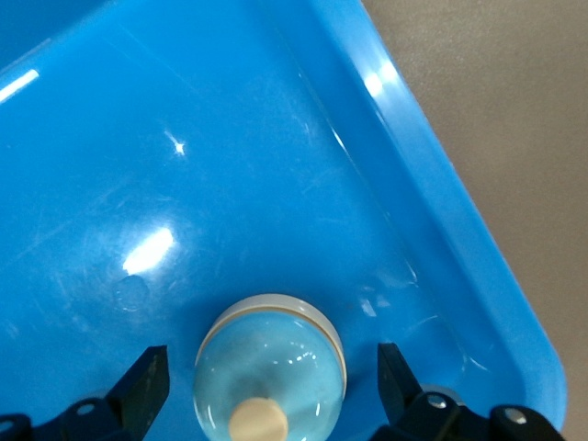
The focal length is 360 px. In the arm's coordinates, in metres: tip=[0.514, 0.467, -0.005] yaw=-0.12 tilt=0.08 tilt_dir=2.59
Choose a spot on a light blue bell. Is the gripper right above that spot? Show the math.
Light blue bell: at (272, 368)
Spot straight below the gripper: (272, 351)
Error right in the picture ≈ 0.006 m
Error up in the picture ≈ 0.012 m (measured parallel to the ground, though from here the point appears below the landing spot)
Picture right, in the arm's axes = (cos(yaw), sin(yaw)) = (cos(-0.12), sin(-0.12)) = (0.993, -0.120)
Picture up, in the arm's axes = (-sin(yaw), cos(yaw)) = (0.120, 0.993)
Move = error right × picture right + error up × picture up = 0.006 × (0.993, -0.120) + 0.012 × (0.120, 0.993) = (0.007, 0.011) m
Goal = tip + move = (0.514, 0.467) + (0.007, 0.011) = (0.521, 0.478) m
Length of the move = √(0.007² + 0.011²) = 0.013 m
Lined up (within 0.02 m)? 0.013 < 0.02, so yes
